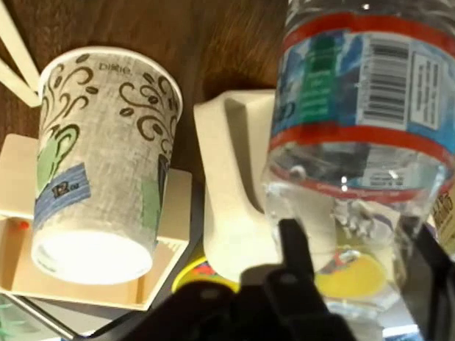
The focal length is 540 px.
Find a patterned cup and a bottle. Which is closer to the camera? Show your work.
Patterned cup: pixel (110, 93), depth ≈ 29.6 cm
Bottle: pixel (375, 45), depth ≈ 15.6 cm
Comparison: 15.6 < 29.6
Answer: bottle
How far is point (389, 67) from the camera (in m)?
0.155
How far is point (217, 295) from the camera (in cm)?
11.8
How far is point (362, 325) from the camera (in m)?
0.152
